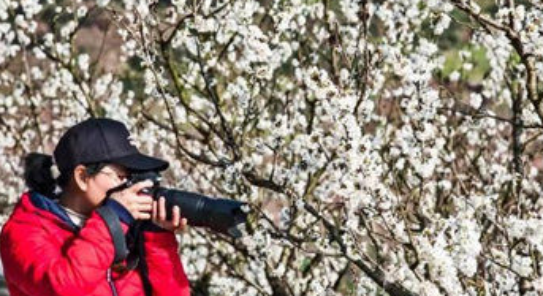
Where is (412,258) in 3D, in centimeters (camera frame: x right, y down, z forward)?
(63, 50, 739)

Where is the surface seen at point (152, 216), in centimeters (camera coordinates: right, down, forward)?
(-38, 22, 531)

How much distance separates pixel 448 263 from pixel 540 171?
4741 millimetres

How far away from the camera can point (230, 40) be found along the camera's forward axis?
9442mm

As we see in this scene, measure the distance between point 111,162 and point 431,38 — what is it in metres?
5.62

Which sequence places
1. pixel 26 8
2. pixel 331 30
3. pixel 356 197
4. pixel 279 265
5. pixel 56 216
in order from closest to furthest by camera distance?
pixel 56 216
pixel 356 197
pixel 331 30
pixel 279 265
pixel 26 8

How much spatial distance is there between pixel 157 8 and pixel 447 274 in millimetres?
4479

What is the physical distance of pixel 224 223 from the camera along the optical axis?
17.5 ft

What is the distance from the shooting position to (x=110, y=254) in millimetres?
5139

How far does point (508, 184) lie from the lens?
10296 millimetres

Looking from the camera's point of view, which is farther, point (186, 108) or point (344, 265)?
point (344, 265)

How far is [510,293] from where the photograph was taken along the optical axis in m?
6.62

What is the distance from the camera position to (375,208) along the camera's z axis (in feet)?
20.9

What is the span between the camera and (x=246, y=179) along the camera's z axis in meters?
7.93

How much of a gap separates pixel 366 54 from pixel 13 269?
3.40 m

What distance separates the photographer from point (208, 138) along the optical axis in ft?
29.9

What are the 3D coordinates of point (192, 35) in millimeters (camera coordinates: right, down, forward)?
(-445, -634, 9395)

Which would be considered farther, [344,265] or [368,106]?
[344,265]

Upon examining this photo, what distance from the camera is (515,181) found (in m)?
7.83

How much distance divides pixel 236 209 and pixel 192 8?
3.59 metres

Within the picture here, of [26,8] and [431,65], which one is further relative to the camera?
[26,8]

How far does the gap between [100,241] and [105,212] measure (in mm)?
106

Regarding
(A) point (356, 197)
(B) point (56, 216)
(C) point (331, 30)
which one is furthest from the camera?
(C) point (331, 30)
